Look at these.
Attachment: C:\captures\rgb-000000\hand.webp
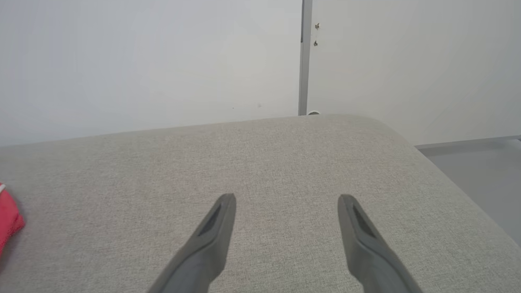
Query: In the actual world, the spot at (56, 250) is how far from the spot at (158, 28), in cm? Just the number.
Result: 43.3
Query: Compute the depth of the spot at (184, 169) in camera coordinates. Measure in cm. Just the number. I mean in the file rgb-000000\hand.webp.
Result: 34.3
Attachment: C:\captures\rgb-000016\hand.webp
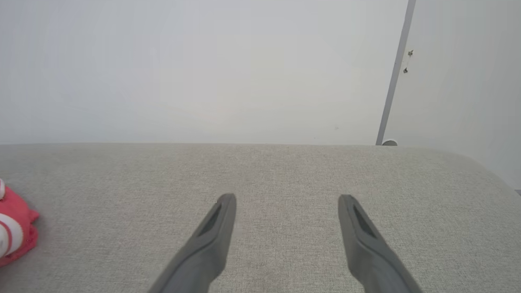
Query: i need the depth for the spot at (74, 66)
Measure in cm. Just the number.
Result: 57.2
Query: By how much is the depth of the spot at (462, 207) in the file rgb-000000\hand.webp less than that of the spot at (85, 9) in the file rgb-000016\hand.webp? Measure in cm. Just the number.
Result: 24.0
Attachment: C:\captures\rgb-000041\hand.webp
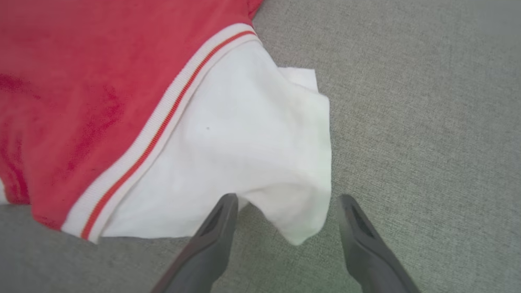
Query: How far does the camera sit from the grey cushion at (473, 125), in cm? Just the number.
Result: 15.8
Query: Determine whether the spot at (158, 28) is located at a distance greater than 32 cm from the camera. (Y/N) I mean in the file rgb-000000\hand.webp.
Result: Y
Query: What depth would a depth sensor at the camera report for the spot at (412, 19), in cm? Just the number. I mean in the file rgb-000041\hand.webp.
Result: 20.9
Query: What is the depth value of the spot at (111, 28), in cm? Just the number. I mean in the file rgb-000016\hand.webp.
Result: 53.1
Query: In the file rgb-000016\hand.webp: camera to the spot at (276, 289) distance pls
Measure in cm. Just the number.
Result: 21.3
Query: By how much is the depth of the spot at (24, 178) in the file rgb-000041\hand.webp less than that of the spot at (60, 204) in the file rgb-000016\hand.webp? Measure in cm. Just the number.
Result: 16.7
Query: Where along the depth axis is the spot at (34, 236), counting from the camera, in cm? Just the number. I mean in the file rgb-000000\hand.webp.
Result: 26.4
